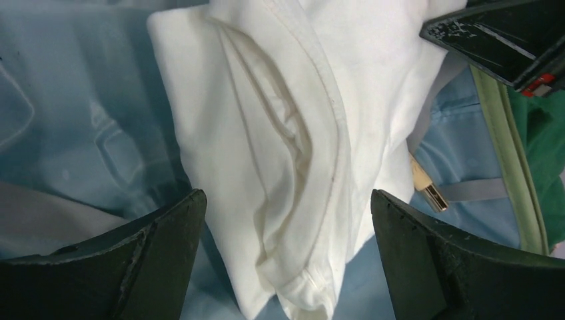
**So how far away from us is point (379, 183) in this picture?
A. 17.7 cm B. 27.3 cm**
B

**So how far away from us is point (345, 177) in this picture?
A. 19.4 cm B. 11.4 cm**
A

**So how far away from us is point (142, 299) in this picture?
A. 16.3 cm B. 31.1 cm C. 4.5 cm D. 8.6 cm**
D

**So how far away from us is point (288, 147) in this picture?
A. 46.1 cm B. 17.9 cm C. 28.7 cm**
B

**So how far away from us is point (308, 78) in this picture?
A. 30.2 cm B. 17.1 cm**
B

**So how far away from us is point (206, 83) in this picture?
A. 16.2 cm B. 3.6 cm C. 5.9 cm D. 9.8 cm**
A

